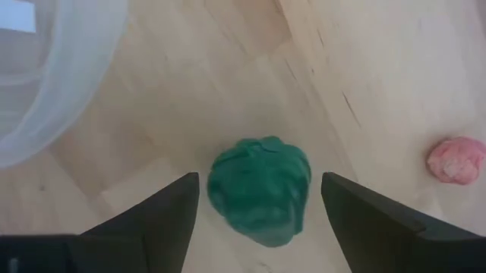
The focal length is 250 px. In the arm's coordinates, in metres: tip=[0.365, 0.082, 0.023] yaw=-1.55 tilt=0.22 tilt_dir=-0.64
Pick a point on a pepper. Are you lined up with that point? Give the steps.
Pepper: at (260, 188)
Where the gripper would land: (265, 179)
Gap right in the image ≈ -0.004 m
Gap up in the image ≈ 0.000 m
Image right, in the arm's axes = (cos(yaw), sin(yaw)) = (cos(-1.55), sin(-1.55)) = (0.021, -1.000)
Image up, in the arm's axes = (-sin(yaw), cos(yaw)) = (1.000, 0.021)
Move = gap right × image right + gap up × image up = -0.004 × (0.021, -1.000) + 0.000 × (1.000, 0.021) = (0.000, 0.004) m
Target = tip + move = (0.365, 0.082) + (0.000, 0.004) = (0.365, 0.086) m
Length of the move = √(0.000² + 0.004²) = 0.004 m
Lined up (within 0.02 m)? 0.004 < 0.02, so yes
